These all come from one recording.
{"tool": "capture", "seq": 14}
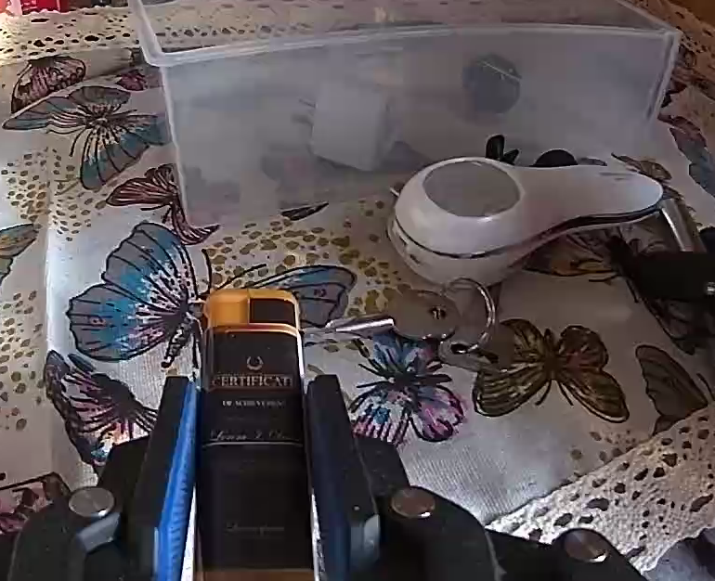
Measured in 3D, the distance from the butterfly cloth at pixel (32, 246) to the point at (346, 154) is 12.8 centimeters.
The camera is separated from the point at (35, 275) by 18.2 centimeters.
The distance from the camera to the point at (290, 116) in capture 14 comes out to 19.2 centimeters.
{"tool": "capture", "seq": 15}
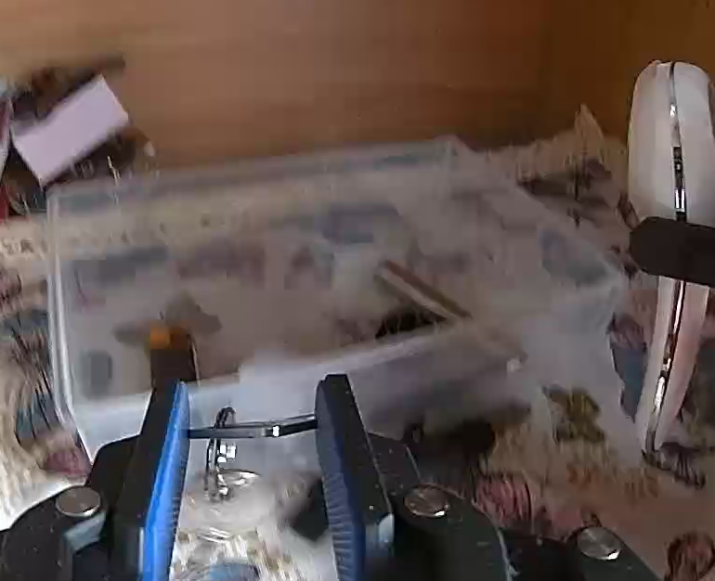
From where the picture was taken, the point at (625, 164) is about 47.5 centimeters away.
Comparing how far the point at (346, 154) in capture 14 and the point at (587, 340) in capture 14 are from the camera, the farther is the point at (346, 154) in capture 14.
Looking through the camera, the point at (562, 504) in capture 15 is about 24.5 centimeters away.
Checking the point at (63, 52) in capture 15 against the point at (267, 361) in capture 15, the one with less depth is the point at (267, 361) in capture 15.
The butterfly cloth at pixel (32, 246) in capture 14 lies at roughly 19.5 centimeters from the camera.
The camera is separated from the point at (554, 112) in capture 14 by 24.6 centimeters.
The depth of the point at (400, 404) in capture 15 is 24.3 centimeters.
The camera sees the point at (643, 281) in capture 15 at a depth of 39.1 centimeters.
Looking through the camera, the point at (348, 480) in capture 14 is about 8.4 centimeters away.
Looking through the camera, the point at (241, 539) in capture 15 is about 21.2 centimeters away.
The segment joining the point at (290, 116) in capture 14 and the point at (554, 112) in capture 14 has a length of 13.0 centimeters.
